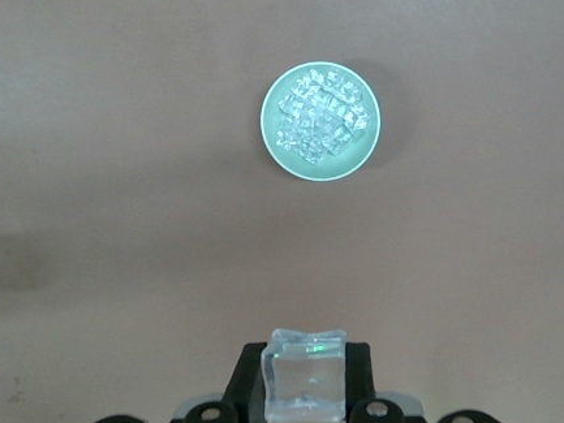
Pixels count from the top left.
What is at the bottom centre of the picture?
It's a black gripper with a clear, soft-looking block at its middle.
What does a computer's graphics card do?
It processes and produces the images shown on the screen.
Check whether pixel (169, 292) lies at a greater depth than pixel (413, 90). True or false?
true
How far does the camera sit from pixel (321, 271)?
0.67 m
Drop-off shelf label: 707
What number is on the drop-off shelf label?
The drop-off shelf label is 707.
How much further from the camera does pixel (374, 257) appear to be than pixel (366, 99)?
0.09 m
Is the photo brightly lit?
No, the lighting is fairly dim and soft, with faint shadows on the surface.
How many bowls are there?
Just one
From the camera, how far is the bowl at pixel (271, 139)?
0.58 m
